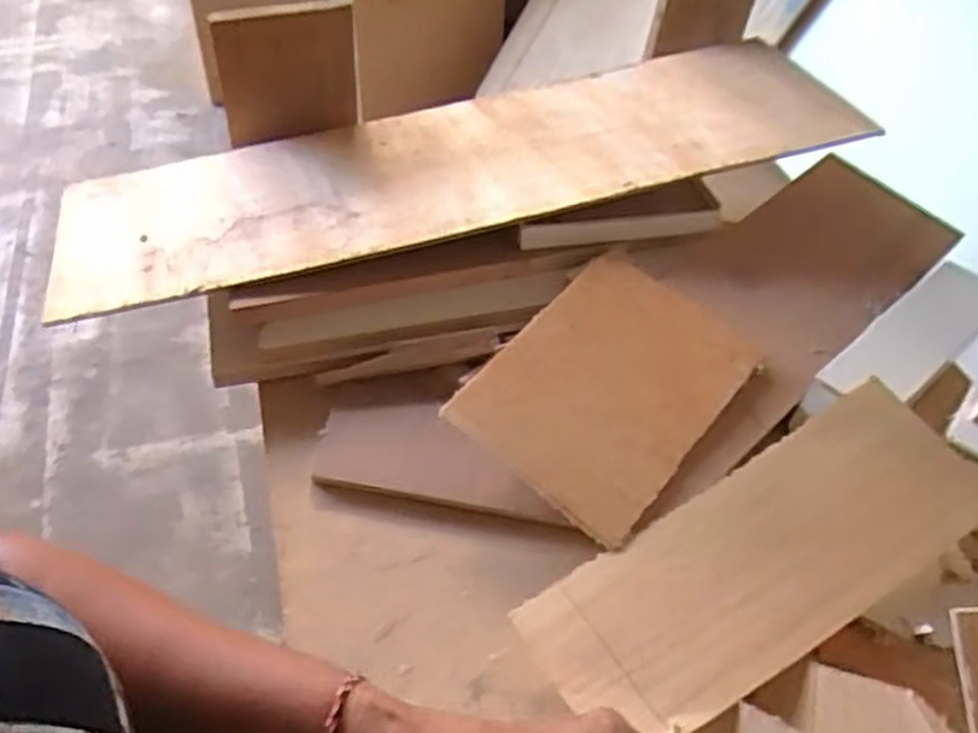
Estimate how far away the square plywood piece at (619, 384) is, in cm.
55.2
